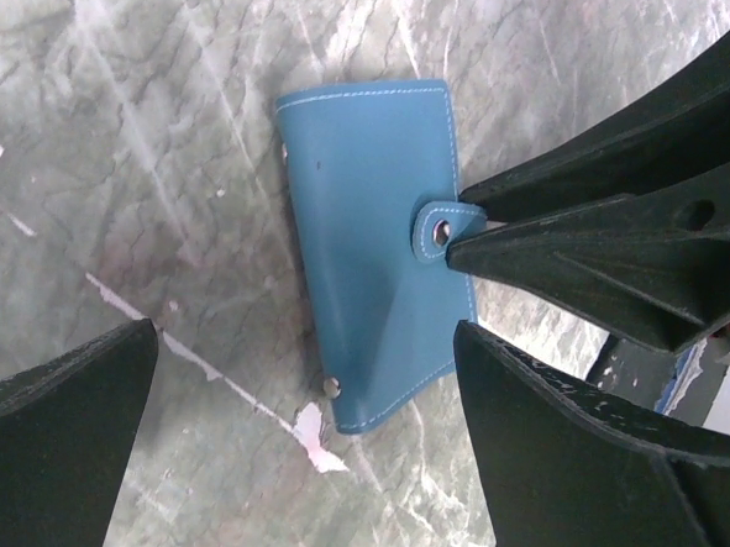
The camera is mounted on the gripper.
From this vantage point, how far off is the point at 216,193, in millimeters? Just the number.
158
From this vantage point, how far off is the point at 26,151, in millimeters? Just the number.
127
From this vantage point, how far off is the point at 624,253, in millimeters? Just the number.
166
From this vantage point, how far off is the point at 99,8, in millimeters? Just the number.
134
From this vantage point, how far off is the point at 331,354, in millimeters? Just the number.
164
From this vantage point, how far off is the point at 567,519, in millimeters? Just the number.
83
